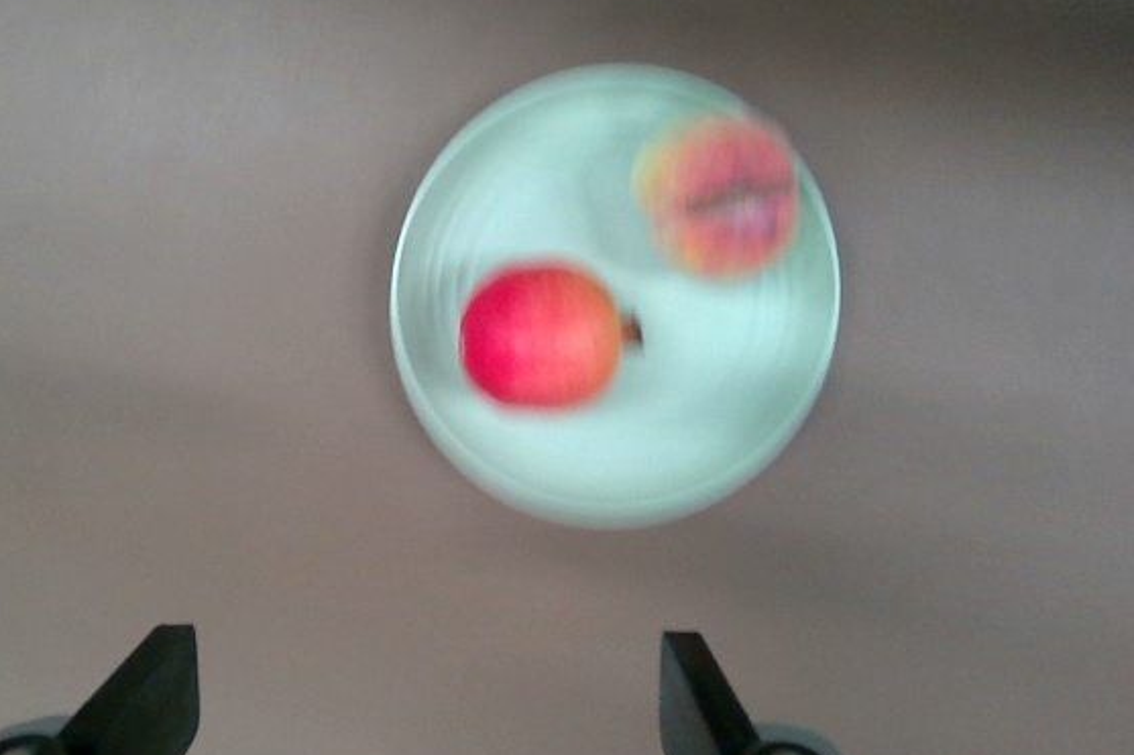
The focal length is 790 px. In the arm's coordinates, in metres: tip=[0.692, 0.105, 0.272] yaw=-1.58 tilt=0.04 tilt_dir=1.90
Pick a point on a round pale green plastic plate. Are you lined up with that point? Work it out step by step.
Round pale green plastic plate: at (503, 450)
Where the gripper would land: (483, 408)
Error right in the image ≈ 0.010 m
Error up in the image ≈ -0.024 m
Image right, in the arm's axes = (cos(yaw), sin(yaw)) = (cos(-1.58), sin(-1.58)) = (-0.009, -1.000)
Image up, in the arm's axes = (-sin(yaw), cos(yaw)) = (1.000, -0.009)
Move = error right * image right + error up * image up = 0.010 * (-0.009, -1.000) + (-0.024) * (1.000, -0.009) = (-0.024, -0.010) m
New position = tip + move = (0.692, 0.105) + (-0.024, -0.010) = (0.668, 0.095) m
Distance to move = sqrt((-0.024)^2 + (-0.010)^2) = 0.026 m
Lined up (within 0.02 m)? 0.026 >= 0.02, so no
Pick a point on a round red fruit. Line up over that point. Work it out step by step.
Round red fruit: at (538, 334)
Where the gripper would land: (483, 408)
Error right in the image ≈ 0.028 m
Error up in the image ≈ 0.044 m
Image right, in the arm's axes = (cos(yaw), sin(yaw)) = (cos(-1.58), sin(-1.58)) = (-0.009, -1.000)
Image up, in the arm's axes = (-sin(yaw), cos(yaw)) = (1.000, -0.009)
Move = error right * image right + error up * image up = 0.028 * (-0.009, -1.000) + 0.044 * (1.000, -0.009) = (0.044, -0.028) m
New position = tip + move = (0.692, 0.105) + (0.044, -0.028) = (0.736, 0.077) m
Distance to move = sqrt(0.044^2 + (-0.028)^2) = 0.052 m
Lined up already (within 0.02 m)? 0.052 >= 0.02, so no
